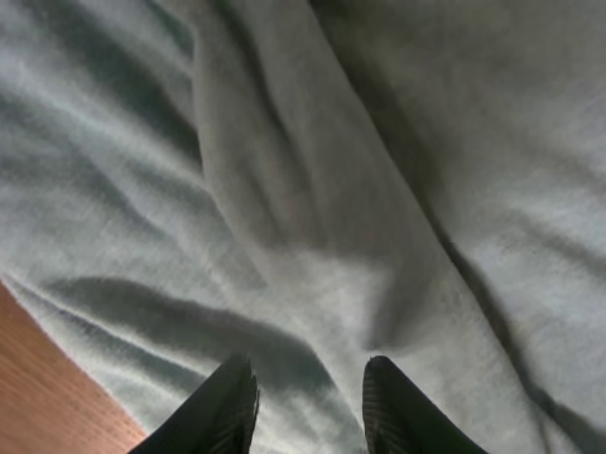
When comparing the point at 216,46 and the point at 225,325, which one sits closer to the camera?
the point at 216,46

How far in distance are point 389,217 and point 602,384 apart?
0.306 feet

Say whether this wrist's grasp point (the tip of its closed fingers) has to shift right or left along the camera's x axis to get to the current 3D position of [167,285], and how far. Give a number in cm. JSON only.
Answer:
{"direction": "left", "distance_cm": 3.8}

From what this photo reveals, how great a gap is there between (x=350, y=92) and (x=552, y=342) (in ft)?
0.318

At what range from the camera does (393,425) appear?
71 millimetres

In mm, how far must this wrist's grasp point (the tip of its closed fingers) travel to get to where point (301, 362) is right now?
28

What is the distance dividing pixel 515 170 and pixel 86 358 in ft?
0.413

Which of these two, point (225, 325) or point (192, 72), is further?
point (225, 325)

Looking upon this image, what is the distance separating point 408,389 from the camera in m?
0.073

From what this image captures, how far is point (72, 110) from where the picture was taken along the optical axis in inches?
3.80

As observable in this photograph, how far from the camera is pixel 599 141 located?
10.3cm

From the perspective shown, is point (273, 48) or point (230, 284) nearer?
point (273, 48)

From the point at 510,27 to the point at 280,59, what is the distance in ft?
0.178

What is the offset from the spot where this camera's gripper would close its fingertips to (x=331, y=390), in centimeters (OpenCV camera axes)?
(0.8, 1.5, 3.0)

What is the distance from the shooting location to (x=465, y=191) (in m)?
0.106

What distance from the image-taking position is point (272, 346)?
0.121 meters

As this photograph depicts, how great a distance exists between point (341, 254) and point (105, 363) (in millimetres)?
73

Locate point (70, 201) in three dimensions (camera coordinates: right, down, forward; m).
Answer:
(-0.058, -0.006, 0.102)

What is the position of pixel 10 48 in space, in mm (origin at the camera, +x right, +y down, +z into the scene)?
(-65, -40, 90)

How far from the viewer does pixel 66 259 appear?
104mm

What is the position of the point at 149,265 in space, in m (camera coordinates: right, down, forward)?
(-0.041, 0.010, 0.109)

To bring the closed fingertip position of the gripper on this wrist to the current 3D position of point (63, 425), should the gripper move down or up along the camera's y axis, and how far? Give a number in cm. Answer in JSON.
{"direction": "down", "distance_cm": 3.1}

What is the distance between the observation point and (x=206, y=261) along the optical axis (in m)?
0.110

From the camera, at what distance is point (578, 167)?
10.4 cm

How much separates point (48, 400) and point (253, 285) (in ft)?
0.263
